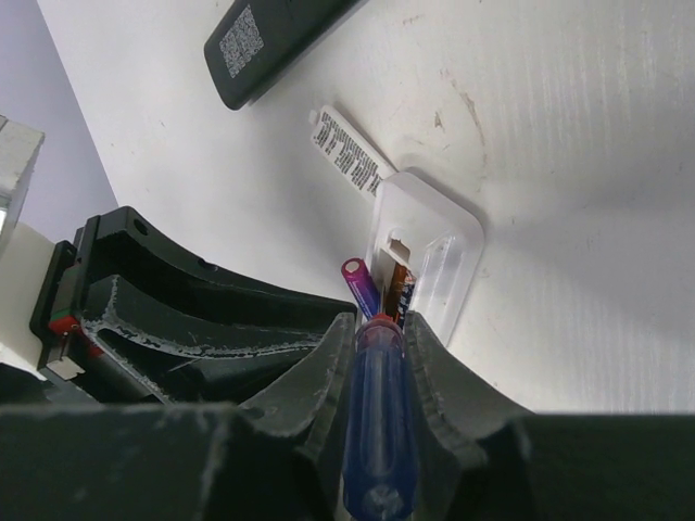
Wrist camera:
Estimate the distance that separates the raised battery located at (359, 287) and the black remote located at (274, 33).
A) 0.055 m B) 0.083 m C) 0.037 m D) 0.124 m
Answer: D
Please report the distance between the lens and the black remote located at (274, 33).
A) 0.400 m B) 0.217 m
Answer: B
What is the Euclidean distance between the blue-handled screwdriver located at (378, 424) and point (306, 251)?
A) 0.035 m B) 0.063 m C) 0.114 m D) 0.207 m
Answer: D
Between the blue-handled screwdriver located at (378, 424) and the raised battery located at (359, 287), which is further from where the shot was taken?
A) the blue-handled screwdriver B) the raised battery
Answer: B
